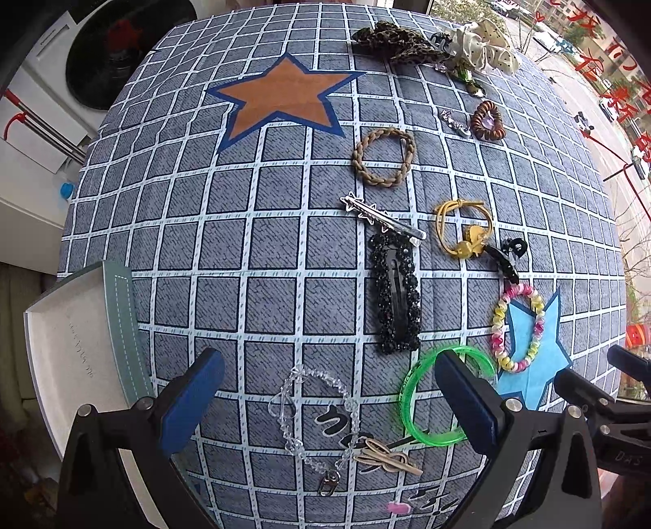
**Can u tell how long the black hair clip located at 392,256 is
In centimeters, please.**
around 8.2 cm

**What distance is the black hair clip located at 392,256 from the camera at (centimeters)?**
around 17.0 cm

